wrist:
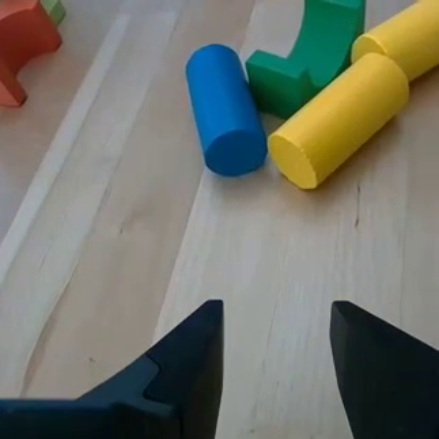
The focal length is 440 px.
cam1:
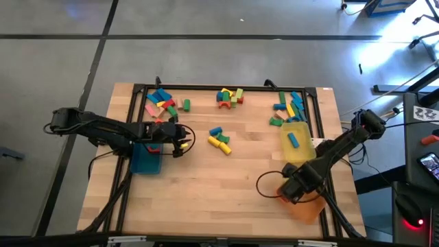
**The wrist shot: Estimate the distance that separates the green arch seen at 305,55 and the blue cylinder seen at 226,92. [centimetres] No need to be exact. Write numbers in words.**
five centimetres

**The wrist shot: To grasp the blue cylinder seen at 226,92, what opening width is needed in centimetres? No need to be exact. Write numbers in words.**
three centimetres

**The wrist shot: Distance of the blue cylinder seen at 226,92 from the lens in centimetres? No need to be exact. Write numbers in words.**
twenty centimetres

